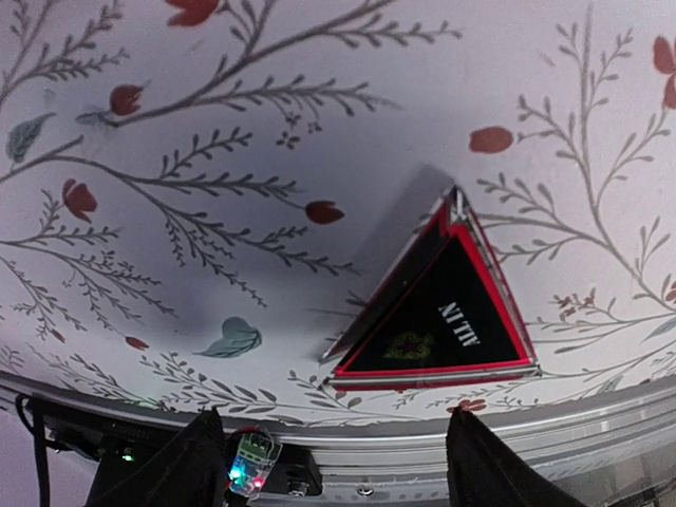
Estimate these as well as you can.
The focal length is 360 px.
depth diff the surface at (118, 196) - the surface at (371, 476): -10.7 cm
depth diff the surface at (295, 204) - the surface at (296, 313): -2.0 cm
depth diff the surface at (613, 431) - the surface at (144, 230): 7.6 cm
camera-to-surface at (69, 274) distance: 9.1 cm
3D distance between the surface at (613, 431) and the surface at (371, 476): 15.3 cm
